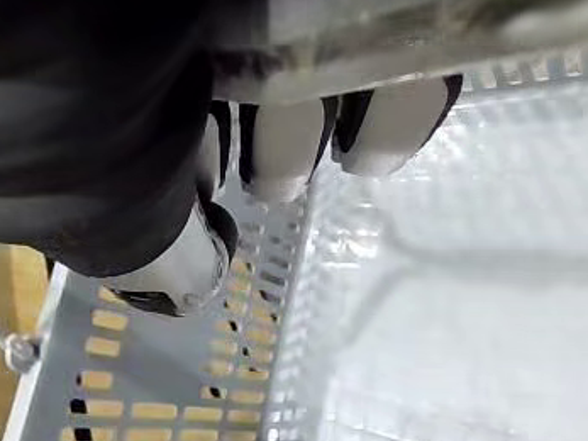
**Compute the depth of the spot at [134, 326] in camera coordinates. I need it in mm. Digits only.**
261

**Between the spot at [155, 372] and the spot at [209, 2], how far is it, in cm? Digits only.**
24.8

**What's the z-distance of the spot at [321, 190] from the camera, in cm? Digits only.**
38.8

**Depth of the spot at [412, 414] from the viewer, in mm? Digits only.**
316

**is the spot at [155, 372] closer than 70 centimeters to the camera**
Yes

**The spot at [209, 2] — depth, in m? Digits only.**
0.067

